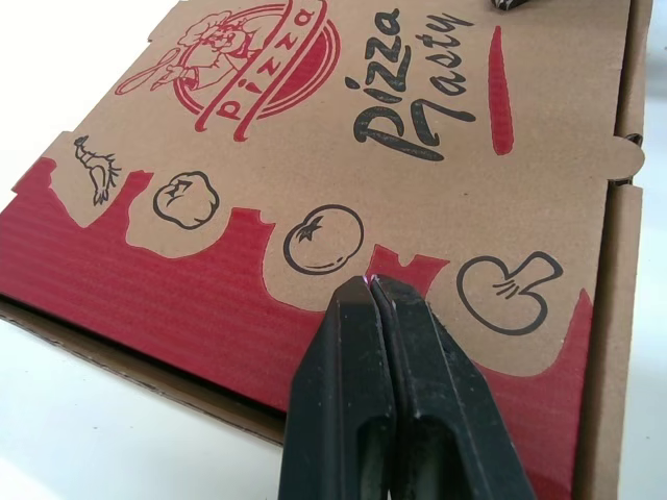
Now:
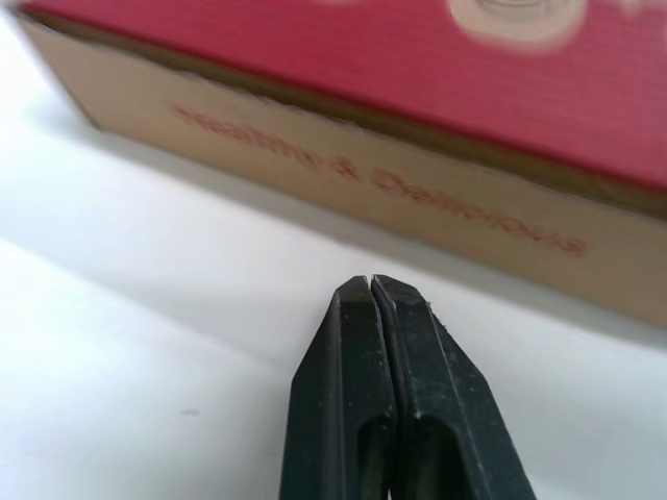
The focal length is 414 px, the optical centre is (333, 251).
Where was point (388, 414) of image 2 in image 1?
on the gripper
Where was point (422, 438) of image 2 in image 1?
on the gripper
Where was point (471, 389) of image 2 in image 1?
on the gripper
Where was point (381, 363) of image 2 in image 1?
on the gripper
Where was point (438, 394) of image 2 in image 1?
on the gripper
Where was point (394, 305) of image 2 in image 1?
on the gripper
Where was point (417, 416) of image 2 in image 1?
on the gripper
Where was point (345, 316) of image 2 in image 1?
on the gripper
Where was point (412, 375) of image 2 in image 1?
on the gripper
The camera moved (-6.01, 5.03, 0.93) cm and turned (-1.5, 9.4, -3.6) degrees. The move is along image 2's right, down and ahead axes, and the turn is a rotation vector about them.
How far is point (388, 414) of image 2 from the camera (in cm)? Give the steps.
Same point in image 1: it moves with the camera, so can't triangulate
Estimated depth ≈ 5.7 cm
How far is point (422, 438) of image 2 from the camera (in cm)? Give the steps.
Same point in image 1: it moves with the camera, so can't triangulate
Estimated depth ≈ 5.7 cm
